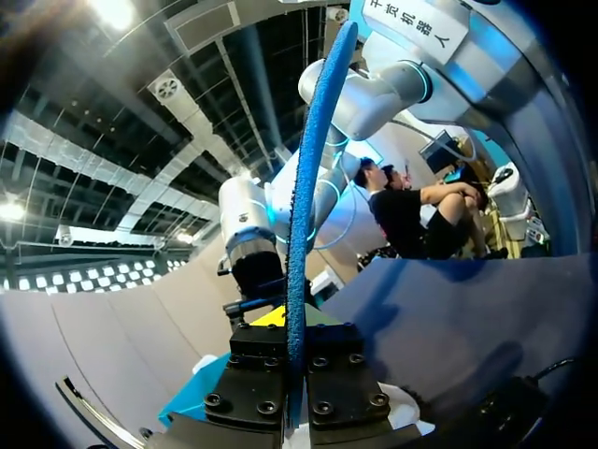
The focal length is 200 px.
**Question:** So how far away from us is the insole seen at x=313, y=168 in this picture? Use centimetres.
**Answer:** 6.9

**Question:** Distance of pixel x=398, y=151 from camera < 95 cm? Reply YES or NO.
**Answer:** NO

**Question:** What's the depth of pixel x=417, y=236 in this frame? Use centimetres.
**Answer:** 111.6

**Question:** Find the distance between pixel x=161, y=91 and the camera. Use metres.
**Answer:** 2.376

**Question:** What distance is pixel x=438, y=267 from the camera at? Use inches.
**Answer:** 17.3

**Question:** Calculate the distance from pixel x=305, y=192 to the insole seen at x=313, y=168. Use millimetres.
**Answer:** 9

